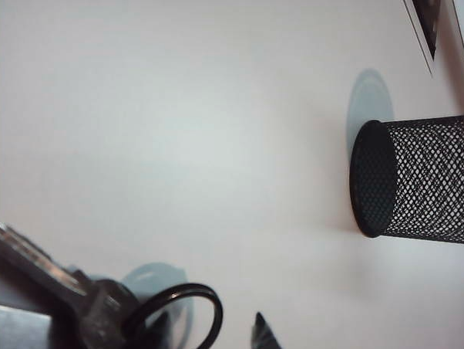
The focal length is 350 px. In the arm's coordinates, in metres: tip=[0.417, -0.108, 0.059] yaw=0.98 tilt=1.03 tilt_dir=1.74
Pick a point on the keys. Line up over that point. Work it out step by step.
Keys: at (89, 320)
Where the gripper would land: (168, 314)
Error right in the picture ≈ -0.021 m
Error up in the picture ≈ 0.001 m
Picture right, in the arm's axes = (cos(yaw), sin(yaw)) = (cos(0.98), sin(0.98)) = (0.557, 0.830)
Picture up, in the arm's axes = (-sin(yaw), cos(yaw)) = (-0.830, 0.557)
Move = error right · picture right + error up · picture up = -0.021 · (0.557, 0.830) + 0.001 · (-0.830, 0.557) = (-0.013, -0.017) m
Target = tip + move = (0.417, -0.108) + (-0.013, -0.017) = (0.404, -0.125) m
Length of the move = √((-0.013)² + (-0.017)²) = 0.021 m
Lined up already (within 0.02 m)? 0.021 ≥ 0.02, so no
